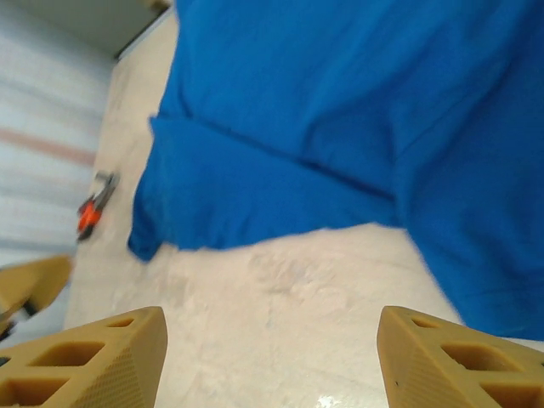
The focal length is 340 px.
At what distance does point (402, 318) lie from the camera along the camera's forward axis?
0.082 m

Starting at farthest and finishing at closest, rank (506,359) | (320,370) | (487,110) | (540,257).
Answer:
(320,370), (487,110), (540,257), (506,359)

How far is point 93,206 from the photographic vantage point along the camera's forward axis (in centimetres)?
66.8

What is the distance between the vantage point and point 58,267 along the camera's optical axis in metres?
0.359

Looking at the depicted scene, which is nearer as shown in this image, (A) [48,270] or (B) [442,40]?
(B) [442,40]

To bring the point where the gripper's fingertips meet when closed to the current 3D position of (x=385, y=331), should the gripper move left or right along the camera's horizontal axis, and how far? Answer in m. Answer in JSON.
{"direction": "right", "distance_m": 0.030}

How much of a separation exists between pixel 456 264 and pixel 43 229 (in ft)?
2.688

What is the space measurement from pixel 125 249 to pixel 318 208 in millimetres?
404

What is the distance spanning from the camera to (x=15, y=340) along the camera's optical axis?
0.685 m

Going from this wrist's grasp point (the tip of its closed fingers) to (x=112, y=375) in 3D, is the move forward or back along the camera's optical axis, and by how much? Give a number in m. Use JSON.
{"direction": "back", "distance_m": 0.029}

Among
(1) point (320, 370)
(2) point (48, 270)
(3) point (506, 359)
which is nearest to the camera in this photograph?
(3) point (506, 359)

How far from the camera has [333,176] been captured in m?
0.285

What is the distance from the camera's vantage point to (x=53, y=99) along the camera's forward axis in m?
0.779

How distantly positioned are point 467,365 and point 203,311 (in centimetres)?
35.1

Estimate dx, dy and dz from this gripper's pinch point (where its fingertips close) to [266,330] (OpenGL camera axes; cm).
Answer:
(-0.4, -8.9, -22.6)

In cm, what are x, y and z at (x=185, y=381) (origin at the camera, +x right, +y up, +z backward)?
(-9.8, -20.8, -38.7)

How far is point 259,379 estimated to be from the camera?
0.313 metres

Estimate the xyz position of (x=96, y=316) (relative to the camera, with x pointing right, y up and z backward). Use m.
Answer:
(-0.309, -0.204, -0.592)

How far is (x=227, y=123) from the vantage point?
0.358 m

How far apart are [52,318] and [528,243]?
33.85 inches

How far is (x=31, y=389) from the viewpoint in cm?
6.0

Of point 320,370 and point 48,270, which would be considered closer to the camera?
point 320,370

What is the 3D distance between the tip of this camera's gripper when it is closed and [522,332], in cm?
16.6

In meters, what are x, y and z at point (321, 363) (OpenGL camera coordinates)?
(0.042, -0.132, -0.273)

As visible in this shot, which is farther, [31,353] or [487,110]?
[487,110]

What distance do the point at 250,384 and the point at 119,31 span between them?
2.690 feet

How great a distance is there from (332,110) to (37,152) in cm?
74.6
